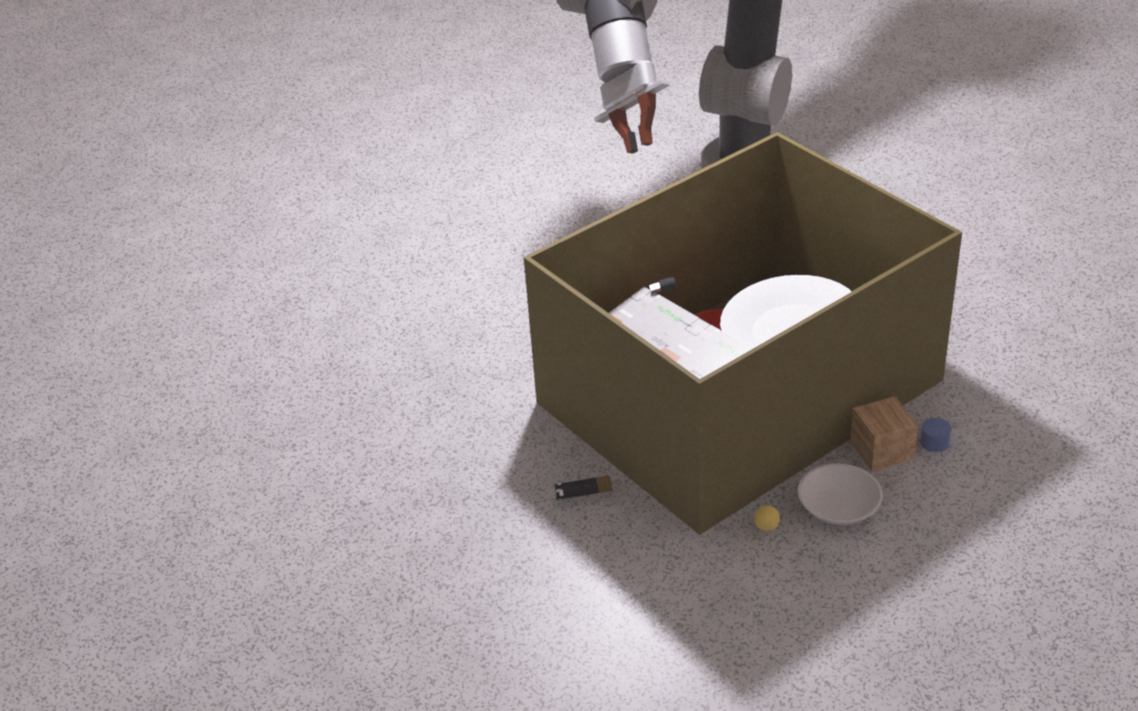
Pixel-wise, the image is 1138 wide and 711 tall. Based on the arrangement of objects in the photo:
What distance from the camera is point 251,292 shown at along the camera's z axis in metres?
2.109

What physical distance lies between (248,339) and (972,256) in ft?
3.198

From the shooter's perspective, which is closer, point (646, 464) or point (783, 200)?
point (646, 464)

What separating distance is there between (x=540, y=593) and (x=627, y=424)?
217 mm

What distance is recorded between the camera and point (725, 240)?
197.1 centimetres

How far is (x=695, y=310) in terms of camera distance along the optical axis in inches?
78.82

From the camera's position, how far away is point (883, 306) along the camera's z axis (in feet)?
5.643

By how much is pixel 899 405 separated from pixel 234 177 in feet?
3.625

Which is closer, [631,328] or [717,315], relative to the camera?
[631,328]

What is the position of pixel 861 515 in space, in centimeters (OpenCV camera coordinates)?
(32.5, 17.7, 171.0)

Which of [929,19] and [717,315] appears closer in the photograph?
[717,315]

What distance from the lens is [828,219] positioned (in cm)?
192.5

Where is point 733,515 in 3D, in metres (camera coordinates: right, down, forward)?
(0.185, 0.179, 1.730)

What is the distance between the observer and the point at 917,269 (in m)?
1.729

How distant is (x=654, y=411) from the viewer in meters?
1.669

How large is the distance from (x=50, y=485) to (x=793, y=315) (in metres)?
0.908

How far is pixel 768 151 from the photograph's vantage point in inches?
76.33
